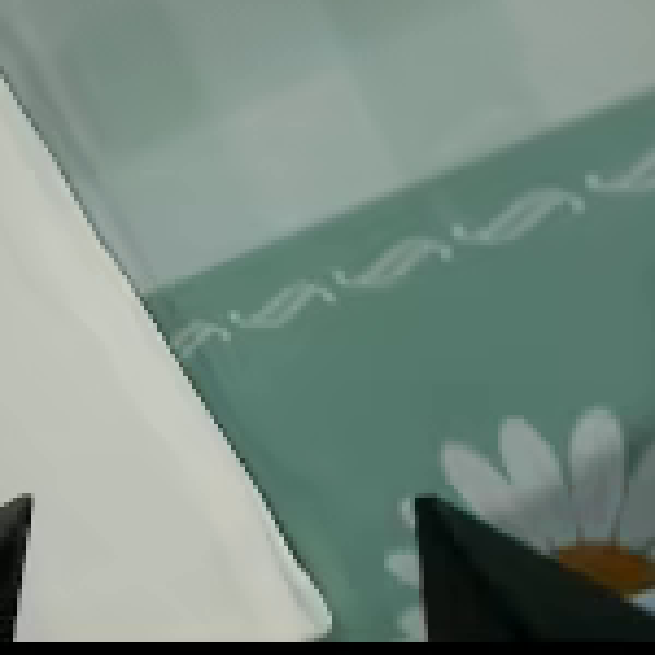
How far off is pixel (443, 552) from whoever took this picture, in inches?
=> 7.2
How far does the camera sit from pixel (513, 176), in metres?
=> 0.283
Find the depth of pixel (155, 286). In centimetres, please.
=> 32.6
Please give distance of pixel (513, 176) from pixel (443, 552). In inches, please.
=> 5.3
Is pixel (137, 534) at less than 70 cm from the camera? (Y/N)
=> Y
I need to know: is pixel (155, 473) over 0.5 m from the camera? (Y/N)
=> N
